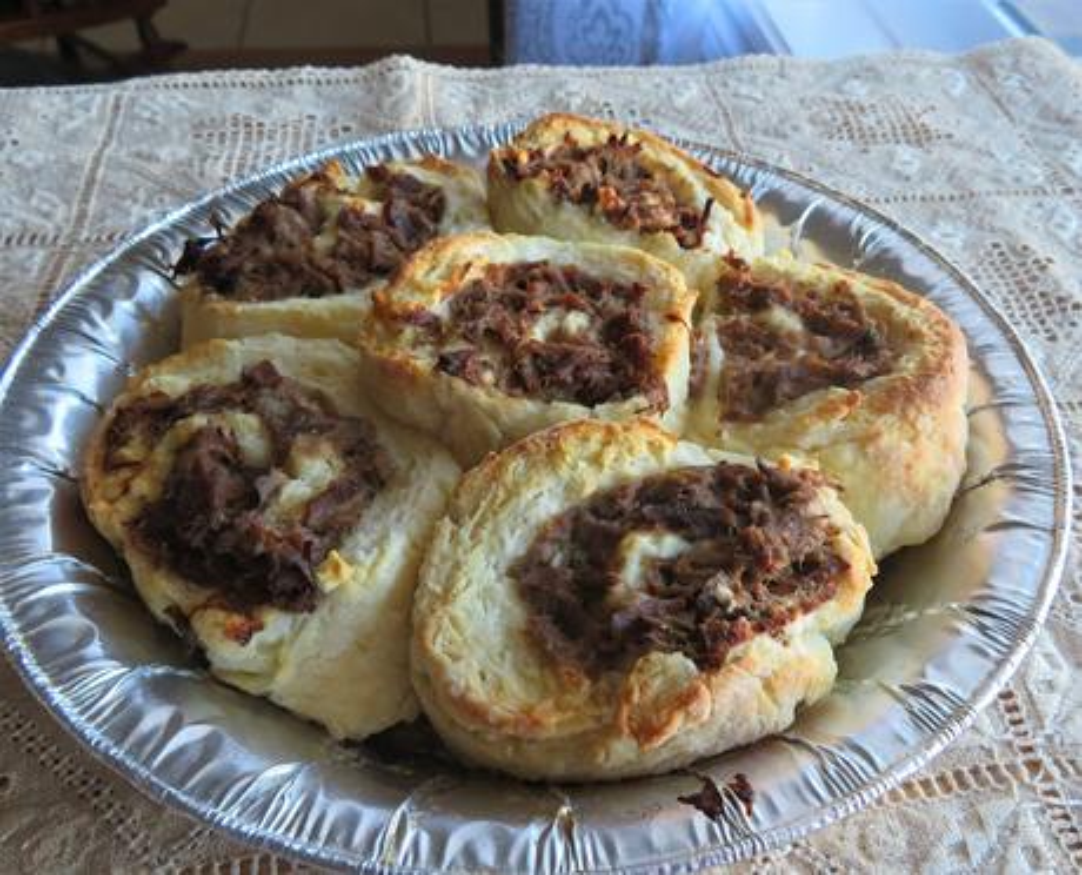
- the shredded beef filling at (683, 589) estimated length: 6.1cm.
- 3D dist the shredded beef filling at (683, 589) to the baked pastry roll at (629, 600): 1.1cm.
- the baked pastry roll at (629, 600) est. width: 9.0cm.
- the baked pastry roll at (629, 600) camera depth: 34.8cm.
